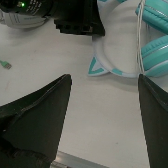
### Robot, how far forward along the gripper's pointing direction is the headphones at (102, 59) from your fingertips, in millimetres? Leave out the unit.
149

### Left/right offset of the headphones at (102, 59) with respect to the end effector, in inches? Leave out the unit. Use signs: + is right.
-0.5

